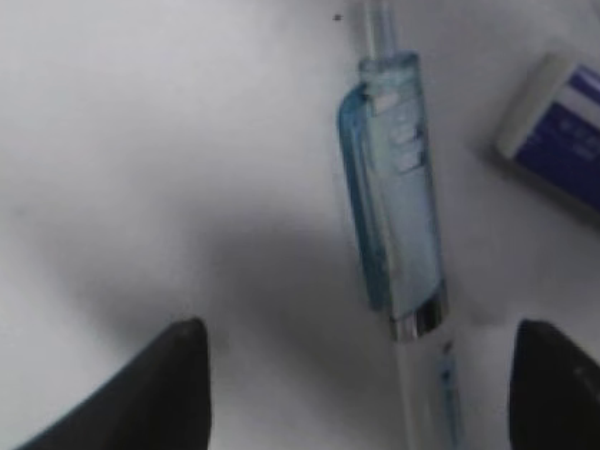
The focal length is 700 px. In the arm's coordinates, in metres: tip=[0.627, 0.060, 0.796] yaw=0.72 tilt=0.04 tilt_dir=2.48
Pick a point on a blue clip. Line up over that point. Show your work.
Blue clip: pixel (360, 184)
Going straight down, the gripper lands at: (357, 306)
Offset right in the picture ≈ 0.000 m
Offset up in the picture ≈ 0.027 m
Picture right, in the arm's axes = (cos(yaw), sin(yaw)) = (cos(0.72), sin(0.72)) = (0.752, 0.659)
Picture up, in the arm's axes = (-sin(yaw), cos(yaw)) = (-0.659, 0.752)
Move = offset right × picture right + offset up × picture up = 0.000 × (0.752, 0.659) + 0.027 × (-0.659, 0.752) = (-0.018, 0.020) m
New position = tip + move = (0.627, 0.060) + (-0.018, 0.020) = (0.609, 0.080) m
Length of the move = √((-0.018)² + 0.020²) = 0.027 m
Lined up before the move (within 0.02 m)? 0.027 ≥ 0.02, so no
